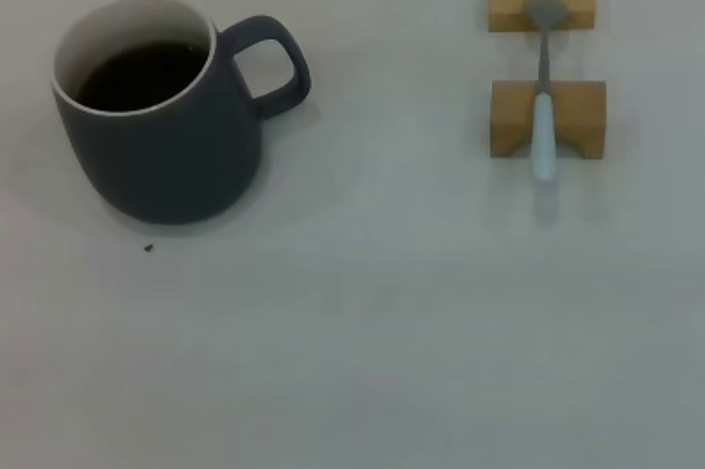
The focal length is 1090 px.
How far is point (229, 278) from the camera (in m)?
0.568
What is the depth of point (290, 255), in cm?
57.3
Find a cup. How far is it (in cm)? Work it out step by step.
Pixel: (163, 133)
Opposite edges: (155, 222), (193, 9)
Span in the image = √((193 - 155)² + (222 - 9)²) = 216 px
Physical span ≈ 11.1 cm
Depth = focal length × physical span / span in the image = 1090 × 11.1 / 216 = 56.0 cm
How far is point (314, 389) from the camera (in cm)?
53.4
